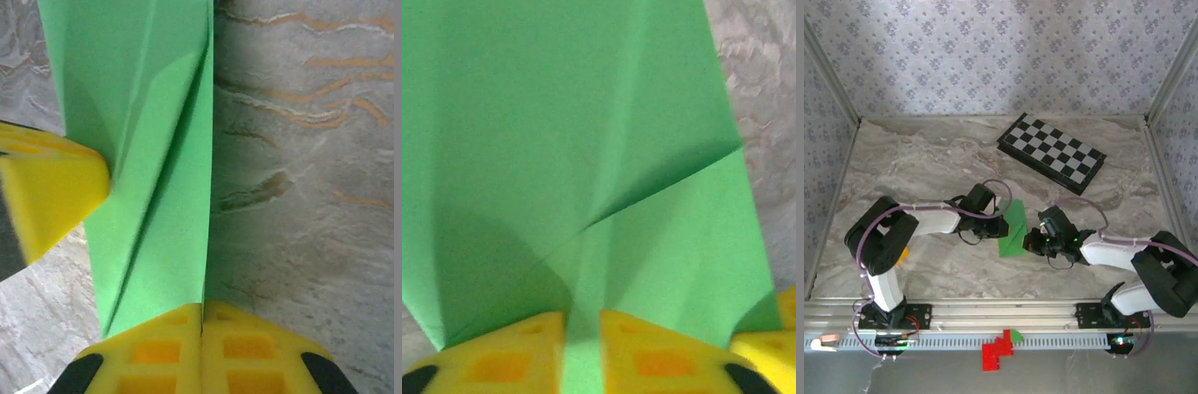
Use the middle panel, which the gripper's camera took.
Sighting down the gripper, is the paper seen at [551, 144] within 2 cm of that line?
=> nope
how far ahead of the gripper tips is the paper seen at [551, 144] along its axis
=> 9 mm
